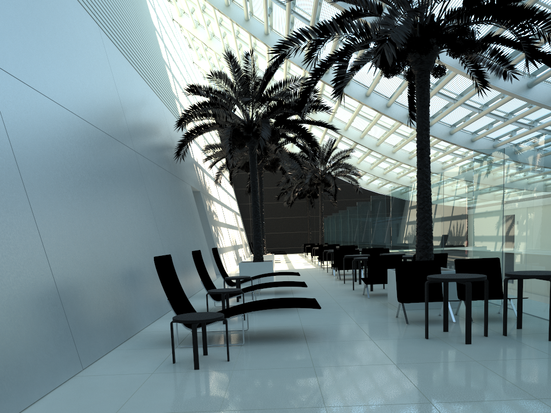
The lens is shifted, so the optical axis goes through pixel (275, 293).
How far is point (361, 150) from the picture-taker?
93.6ft

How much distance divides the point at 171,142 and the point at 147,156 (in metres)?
4.12

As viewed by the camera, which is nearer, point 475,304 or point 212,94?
point 475,304

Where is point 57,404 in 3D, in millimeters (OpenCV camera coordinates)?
(-1831, 934, 3946)

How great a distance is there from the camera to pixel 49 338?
177 inches

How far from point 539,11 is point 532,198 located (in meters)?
6.33

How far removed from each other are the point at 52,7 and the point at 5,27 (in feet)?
6.98

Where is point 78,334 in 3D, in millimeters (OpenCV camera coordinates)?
(-2143, 447, 5113)

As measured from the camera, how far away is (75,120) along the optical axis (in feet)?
22.0

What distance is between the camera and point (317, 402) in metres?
3.75

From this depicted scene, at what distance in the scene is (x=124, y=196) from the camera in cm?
809

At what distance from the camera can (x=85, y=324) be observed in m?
5.35

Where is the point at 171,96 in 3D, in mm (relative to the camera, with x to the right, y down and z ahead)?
(-3730, -7069, 16805)

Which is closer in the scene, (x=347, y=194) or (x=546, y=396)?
(x=546, y=396)

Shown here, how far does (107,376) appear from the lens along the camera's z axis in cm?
474

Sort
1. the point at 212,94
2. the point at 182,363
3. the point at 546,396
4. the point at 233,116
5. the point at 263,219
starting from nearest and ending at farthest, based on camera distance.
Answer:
the point at 546,396 → the point at 182,363 → the point at 212,94 → the point at 263,219 → the point at 233,116

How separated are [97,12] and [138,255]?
545 centimetres

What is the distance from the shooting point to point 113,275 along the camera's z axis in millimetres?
6596

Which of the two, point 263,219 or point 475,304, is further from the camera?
point 263,219

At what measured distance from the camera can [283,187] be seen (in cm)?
2614

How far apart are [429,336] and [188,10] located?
75.5ft

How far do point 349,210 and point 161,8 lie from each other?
1230 centimetres

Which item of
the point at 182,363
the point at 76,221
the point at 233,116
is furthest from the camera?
the point at 233,116
